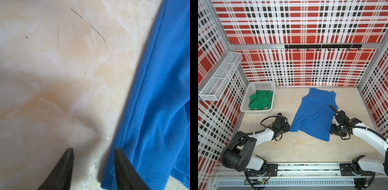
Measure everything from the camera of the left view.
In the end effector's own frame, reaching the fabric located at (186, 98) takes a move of 0.118 m to the right, 0.023 m up and 0.054 m forward.
